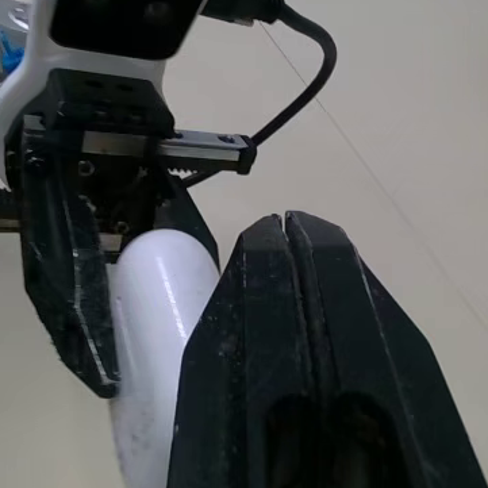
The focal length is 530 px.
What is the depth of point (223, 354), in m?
0.062
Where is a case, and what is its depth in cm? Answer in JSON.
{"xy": [164, 353], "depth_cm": 8.4}
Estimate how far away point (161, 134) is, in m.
0.161
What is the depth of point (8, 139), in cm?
17.2
